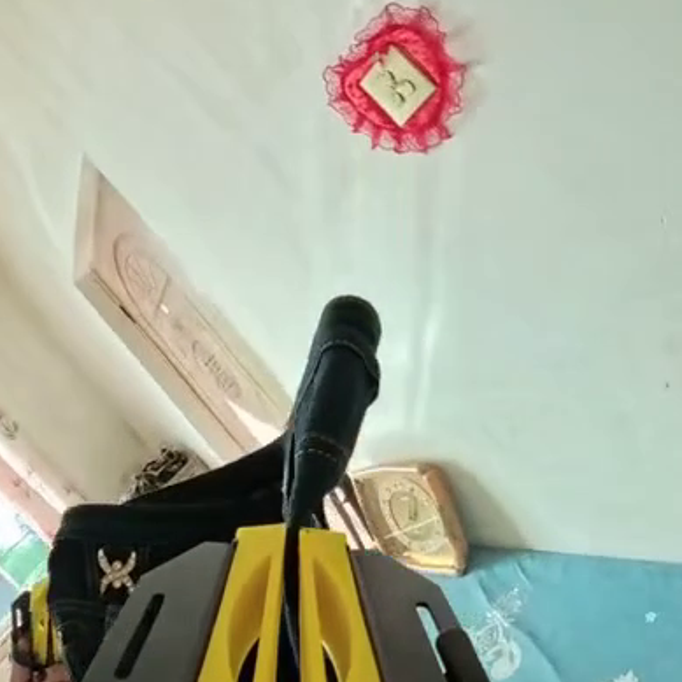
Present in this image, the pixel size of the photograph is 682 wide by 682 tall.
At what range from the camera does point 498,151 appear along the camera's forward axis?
845 millimetres

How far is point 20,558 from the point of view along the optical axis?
3.305 meters

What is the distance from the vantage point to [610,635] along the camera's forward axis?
0.933 metres

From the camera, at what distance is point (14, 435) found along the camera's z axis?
3.430m

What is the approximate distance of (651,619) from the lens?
35.22 inches

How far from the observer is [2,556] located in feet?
10.695

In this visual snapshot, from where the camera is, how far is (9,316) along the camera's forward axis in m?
3.805

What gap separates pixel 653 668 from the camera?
2.569ft

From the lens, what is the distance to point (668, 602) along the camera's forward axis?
2.967 ft
